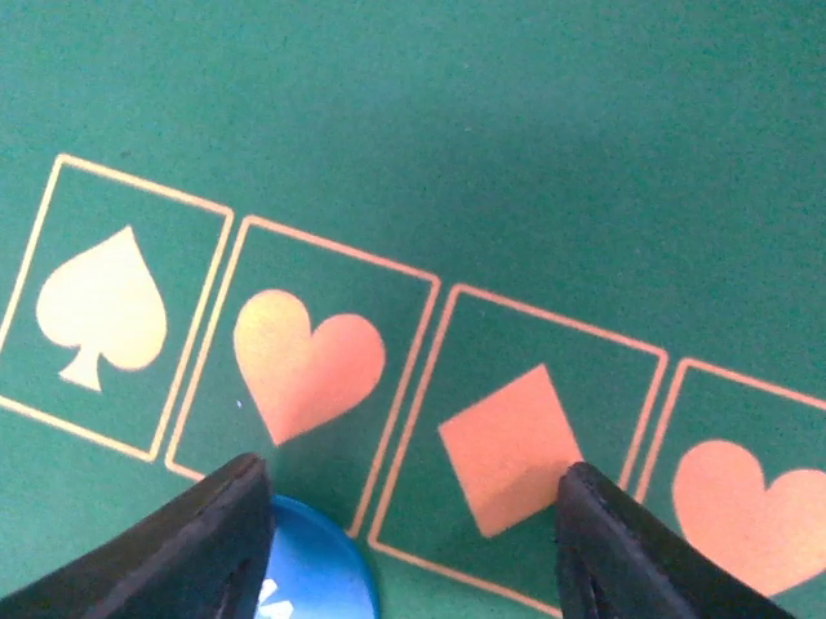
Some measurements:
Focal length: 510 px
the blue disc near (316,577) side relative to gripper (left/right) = left
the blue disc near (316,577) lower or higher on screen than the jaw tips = lower
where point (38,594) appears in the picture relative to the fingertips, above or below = below
